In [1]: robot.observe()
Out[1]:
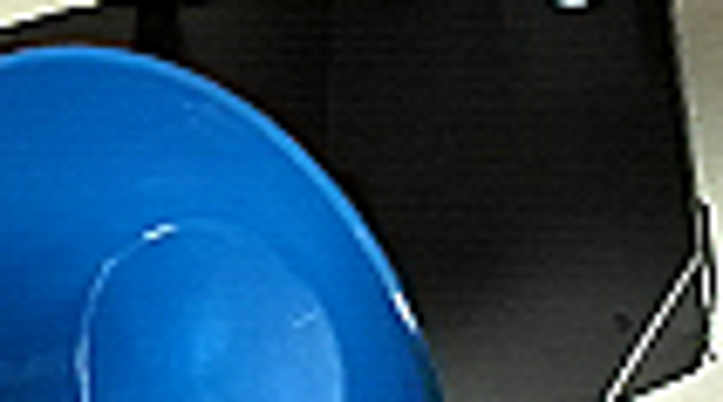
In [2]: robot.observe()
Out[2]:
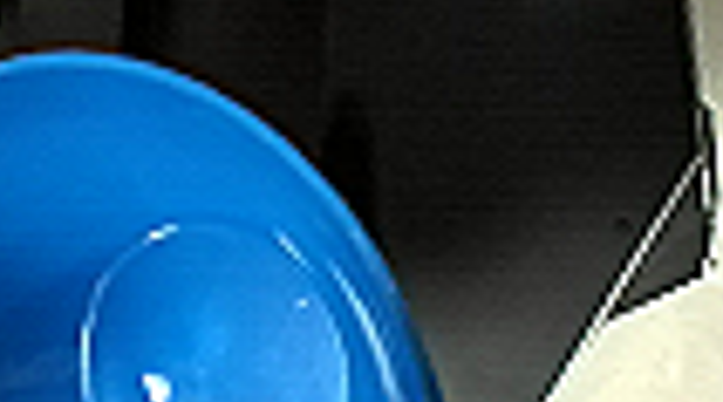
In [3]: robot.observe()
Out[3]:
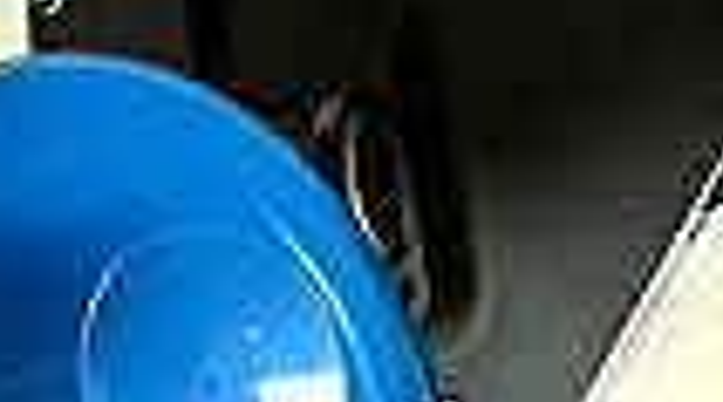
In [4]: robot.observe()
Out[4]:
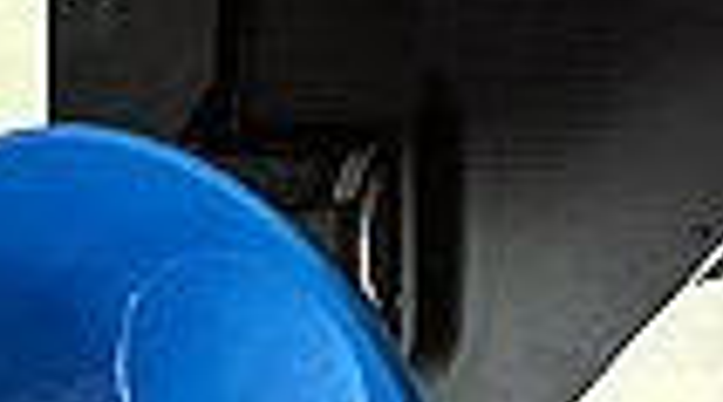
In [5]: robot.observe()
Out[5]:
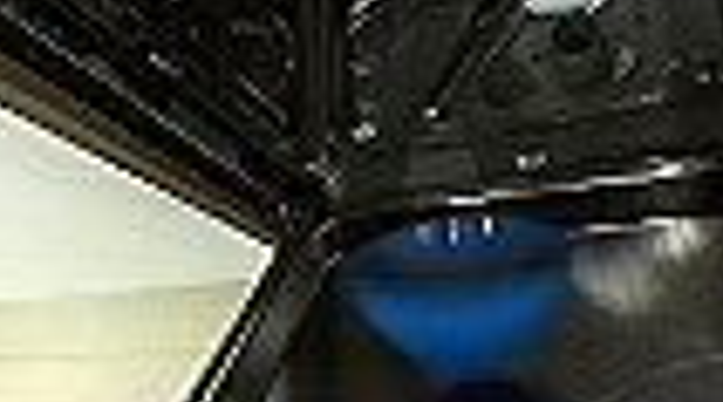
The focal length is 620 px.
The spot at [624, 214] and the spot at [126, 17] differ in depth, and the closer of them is the spot at [126, 17].
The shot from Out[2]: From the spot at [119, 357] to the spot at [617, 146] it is 32 centimetres.
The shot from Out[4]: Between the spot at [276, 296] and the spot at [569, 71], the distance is 32 centimetres.
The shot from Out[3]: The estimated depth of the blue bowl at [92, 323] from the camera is 19 centimetres.
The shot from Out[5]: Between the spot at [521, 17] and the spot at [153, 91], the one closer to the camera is the spot at [153, 91].
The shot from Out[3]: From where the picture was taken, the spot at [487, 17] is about 41 centimetres away.
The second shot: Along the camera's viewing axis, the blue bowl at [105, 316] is 18 centimetres out.
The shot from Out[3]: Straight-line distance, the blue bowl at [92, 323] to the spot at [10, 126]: 7 centimetres.
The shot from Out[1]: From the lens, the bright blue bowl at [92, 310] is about 19 centimetres away.
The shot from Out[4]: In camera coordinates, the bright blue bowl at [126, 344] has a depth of 19 centimetres.
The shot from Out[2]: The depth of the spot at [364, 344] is 14 centimetres.
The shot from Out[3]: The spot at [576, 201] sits 39 centimetres from the camera.
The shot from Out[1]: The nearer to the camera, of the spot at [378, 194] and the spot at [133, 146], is the spot at [133, 146].
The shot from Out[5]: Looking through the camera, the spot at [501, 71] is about 62 centimetres away.
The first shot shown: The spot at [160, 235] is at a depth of 18 centimetres.
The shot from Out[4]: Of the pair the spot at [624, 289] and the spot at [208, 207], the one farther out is the spot at [624, 289].
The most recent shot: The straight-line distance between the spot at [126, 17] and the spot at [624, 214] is 40 centimetres.
